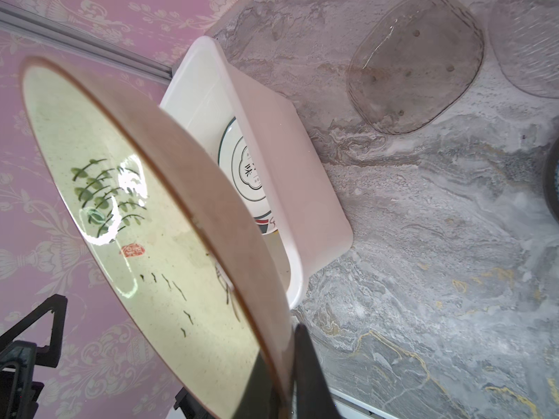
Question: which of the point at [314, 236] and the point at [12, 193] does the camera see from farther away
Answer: The point at [12, 193]

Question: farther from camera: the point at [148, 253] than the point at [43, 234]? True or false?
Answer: False

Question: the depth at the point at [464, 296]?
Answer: 11.0 inches

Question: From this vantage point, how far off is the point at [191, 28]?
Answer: 23.5 inches

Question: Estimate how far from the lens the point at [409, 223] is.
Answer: 12.3 inches

